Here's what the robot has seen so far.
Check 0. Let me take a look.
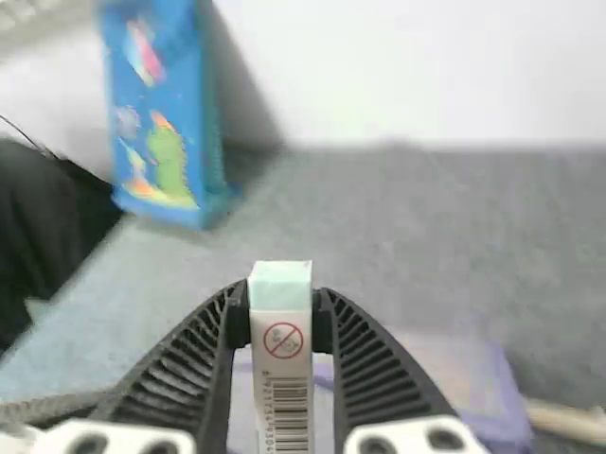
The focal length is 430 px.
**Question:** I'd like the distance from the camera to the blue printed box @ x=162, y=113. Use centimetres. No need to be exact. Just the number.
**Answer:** 53

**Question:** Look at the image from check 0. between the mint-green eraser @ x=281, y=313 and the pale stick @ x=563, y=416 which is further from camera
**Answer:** pale stick

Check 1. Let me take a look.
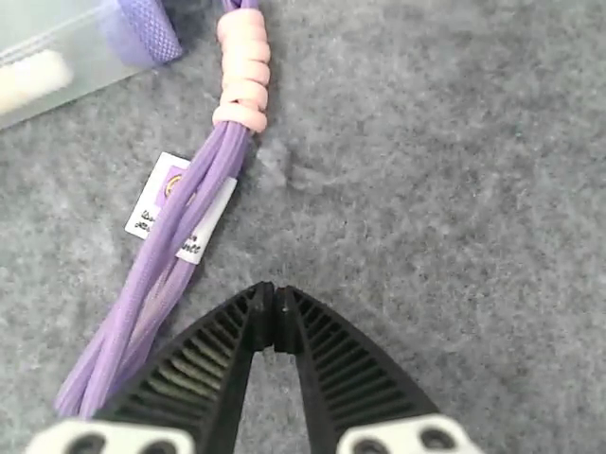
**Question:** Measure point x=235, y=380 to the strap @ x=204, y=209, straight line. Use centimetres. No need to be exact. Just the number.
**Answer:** 6

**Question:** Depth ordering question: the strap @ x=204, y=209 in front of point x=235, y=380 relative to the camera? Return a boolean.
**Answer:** False

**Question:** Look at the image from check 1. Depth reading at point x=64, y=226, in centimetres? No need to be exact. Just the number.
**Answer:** 14

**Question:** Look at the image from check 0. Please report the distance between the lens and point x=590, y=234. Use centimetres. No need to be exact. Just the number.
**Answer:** 33

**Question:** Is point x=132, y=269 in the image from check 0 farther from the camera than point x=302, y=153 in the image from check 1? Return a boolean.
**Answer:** True

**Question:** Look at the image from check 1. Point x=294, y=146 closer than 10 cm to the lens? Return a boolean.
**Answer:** False

